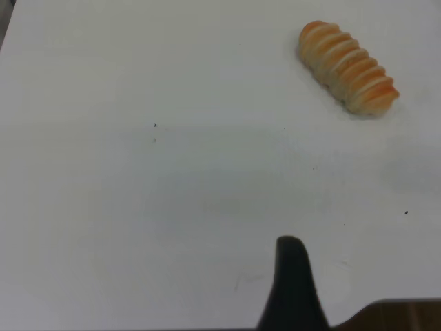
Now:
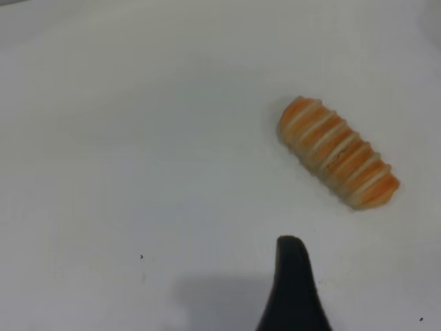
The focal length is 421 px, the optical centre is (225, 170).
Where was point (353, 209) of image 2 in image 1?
[356, 116]
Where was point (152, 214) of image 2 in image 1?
[172, 97]
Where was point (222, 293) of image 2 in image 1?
[224, 165]
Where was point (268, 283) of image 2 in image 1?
[267, 163]
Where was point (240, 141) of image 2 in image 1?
[260, 55]
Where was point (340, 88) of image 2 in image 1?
[355, 30]
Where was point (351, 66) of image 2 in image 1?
[366, 15]
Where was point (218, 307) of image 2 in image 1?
[219, 175]
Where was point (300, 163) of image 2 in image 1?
[311, 78]
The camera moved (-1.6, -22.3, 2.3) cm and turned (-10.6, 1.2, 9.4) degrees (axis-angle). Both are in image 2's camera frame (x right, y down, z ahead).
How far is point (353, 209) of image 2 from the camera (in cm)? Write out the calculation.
In image 1: (356, 116)
Lens distortion: small
With the camera's turn undone = (356, 116) rotated by (10.6, -1.2, -9.4) degrees = (335, 14)
Disparity in y = 14 − 209 = -195 px
Pixels from centre = 14 − 170 = -156 px
Depth = (focal length × move down − pixels from centre × move ahead) / disparity = (421 × (-22.3) − (-156) × 2.3) / (-195) = (-9388.3 − (-358.8)) / (-195) = -9029.5 / (-195) = 46.3 cm
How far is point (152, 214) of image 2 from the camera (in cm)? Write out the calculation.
In image 1: (172, 97)
Lens distortion: small
With the camera's turn undone = (172, 97) rotated by (10.6, -1.2, -9.4) degrees = (142, 24)
Disparity in y = 24 − 214 = -190 px
Pixels from centre = 24 − 170 = -146 px
Depth = (focal length × move down − pixels from centre × move ahead) / disparity = (421 × (-22.3) − (-146) × 2.3) / (-190) = (-9388.3 − (-335.8)) / (-190) = -9052.5 / (-190) = 47.6 cm
